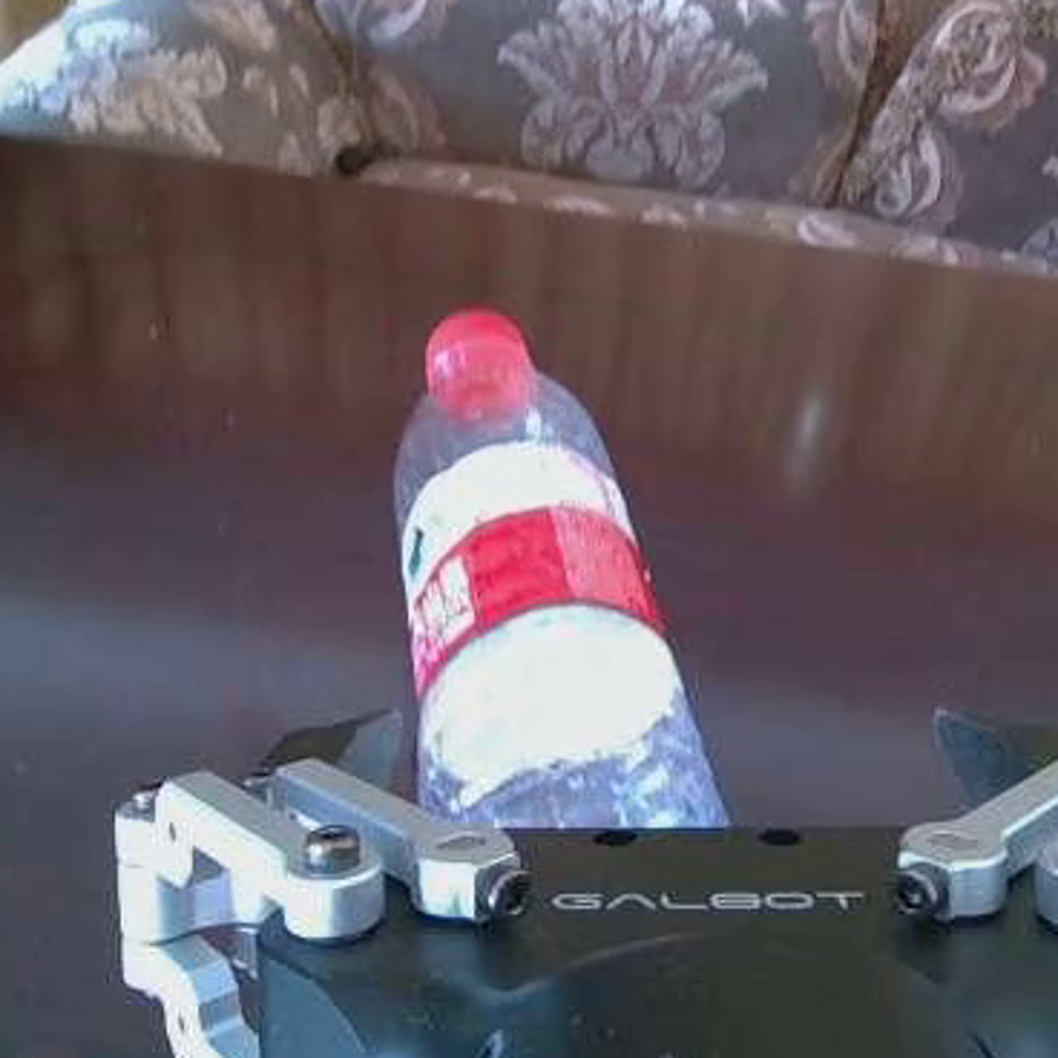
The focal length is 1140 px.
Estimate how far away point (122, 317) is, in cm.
40.9
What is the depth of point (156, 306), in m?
0.417
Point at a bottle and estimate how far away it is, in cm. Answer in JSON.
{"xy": [556, 714], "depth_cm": 22.6}
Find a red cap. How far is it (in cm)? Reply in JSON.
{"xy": [478, 366], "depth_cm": 32.3}
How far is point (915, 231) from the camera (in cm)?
137.8
